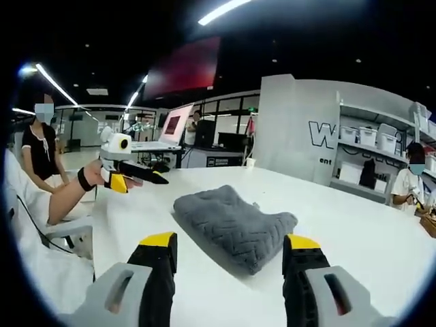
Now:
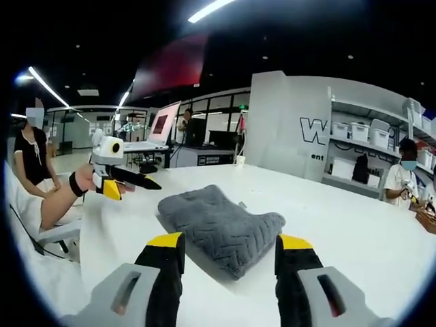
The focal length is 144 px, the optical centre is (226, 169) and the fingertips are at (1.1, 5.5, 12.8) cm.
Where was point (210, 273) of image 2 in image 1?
[227, 268]
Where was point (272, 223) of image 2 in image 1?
[286, 222]
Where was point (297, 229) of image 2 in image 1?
[305, 229]
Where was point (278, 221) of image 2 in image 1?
[291, 220]
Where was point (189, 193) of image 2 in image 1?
[204, 192]
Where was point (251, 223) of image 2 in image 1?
[266, 222]
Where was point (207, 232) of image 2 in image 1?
[226, 229]
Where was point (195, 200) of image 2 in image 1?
[210, 200]
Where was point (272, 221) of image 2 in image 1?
[286, 220]
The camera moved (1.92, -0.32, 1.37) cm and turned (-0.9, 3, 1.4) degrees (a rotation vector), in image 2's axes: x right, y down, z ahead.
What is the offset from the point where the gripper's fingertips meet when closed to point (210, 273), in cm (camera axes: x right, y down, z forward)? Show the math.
Match in image 1: (227, 268)
Lens distortion: too large to triangulate
Depth: about 17.3 cm
Right of the camera: about -2.4 cm
Down from the camera: about 15.5 cm
Offset = (right, down, depth) - fingertips = (-2.4, 15.5, 17.3) - (1.1, 5.5, 12.8) = (-3.5, 10.0, 4.5) cm
Between the fingers? no
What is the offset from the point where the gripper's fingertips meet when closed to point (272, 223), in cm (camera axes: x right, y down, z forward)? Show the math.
Match in image 1: (286, 222)
Lens distortion: too large to triangulate
Depth: about 22.3 cm
Right of the camera: about 7.7 cm
Down from the camera: about 9.2 cm
Offset = (right, down, depth) - fingertips = (7.7, 9.2, 22.3) - (1.1, 5.5, 12.8) = (6.6, 3.7, 9.5) cm
Between the fingers? no
